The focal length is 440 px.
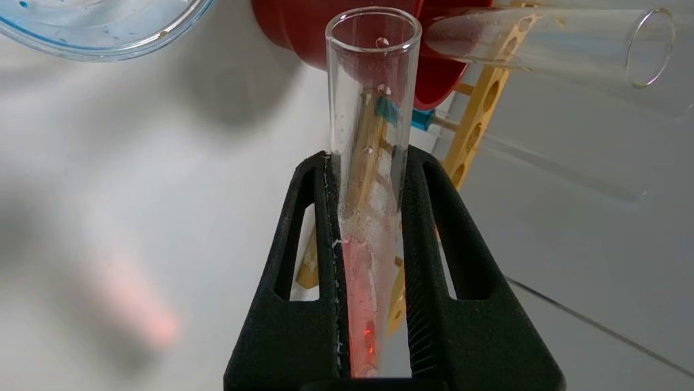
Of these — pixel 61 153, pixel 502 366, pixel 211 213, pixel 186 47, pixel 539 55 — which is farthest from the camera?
pixel 211 213

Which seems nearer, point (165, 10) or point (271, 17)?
point (165, 10)

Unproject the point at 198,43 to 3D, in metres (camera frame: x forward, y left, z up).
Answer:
(0.190, 0.066, 0.067)

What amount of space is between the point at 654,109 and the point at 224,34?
40.9cm

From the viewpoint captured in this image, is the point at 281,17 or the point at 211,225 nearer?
the point at 281,17

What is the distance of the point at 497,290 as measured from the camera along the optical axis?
9.2 cm

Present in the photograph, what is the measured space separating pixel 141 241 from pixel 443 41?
16.5cm

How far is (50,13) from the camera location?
0.136m

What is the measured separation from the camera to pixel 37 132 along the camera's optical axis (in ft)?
0.490

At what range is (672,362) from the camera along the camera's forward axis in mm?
426

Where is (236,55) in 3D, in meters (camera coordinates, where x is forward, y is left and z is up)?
(0.211, 0.054, 0.068)

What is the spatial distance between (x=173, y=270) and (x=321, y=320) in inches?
7.01

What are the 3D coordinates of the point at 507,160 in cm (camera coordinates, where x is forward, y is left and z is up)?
(48.8, -17.5, 3.8)

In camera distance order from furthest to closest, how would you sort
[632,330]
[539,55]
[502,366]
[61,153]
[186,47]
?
[632,330] → [186,47] → [61,153] → [539,55] → [502,366]

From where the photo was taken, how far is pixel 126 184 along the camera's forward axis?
0.622ft

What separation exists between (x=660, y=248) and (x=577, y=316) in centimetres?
10.2

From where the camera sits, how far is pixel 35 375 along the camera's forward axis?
0.631 ft

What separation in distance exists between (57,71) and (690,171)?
489mm

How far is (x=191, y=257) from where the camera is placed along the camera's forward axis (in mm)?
249

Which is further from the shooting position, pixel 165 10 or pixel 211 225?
pixel 211 225

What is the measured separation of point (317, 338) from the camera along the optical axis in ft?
0.276

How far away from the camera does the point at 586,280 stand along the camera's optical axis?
45.7cm

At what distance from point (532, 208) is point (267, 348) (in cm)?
45.0
